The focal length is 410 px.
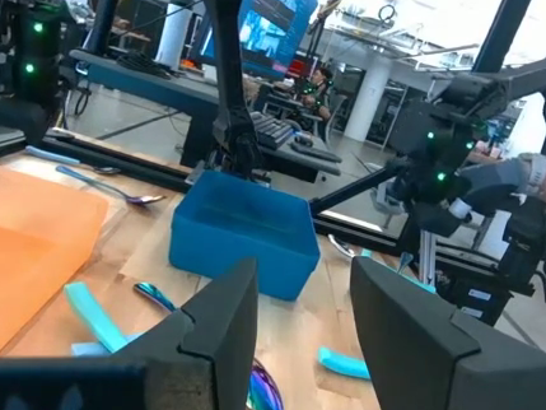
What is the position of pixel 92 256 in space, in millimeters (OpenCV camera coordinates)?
(-207, 59, 469)

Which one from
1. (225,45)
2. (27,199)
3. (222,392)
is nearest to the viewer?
(222,392)

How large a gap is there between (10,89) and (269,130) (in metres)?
0.776

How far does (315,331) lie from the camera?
46.9cm

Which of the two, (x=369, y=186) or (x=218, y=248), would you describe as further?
(x=369, y=186)

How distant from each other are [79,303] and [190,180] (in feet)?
1.510

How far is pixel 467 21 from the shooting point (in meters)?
4.450

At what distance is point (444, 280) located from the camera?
830 mm

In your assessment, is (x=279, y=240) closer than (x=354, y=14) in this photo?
Yes

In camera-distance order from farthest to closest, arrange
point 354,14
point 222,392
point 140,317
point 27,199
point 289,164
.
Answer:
point 354,14 > point 289,164 > point 27,199 > point 140,317 > point 222,392

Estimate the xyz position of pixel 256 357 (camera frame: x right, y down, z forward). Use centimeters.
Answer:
(-1.6, 14.6, 39.8)

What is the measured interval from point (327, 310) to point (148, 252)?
0.780 ft

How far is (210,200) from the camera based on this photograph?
727mm

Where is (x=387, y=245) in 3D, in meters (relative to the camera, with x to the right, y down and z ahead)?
(0.224, 0.078, 0.811)

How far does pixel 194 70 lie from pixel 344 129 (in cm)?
383.3

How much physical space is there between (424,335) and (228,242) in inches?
16.73

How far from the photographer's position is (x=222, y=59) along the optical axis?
0.665 m

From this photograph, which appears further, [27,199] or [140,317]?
[27,199]

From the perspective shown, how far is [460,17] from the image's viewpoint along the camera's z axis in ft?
14.640

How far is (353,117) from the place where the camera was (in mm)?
4896

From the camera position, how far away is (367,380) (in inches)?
16.37

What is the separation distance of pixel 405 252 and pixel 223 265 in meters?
0.437

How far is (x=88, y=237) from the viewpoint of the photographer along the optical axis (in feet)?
1.419
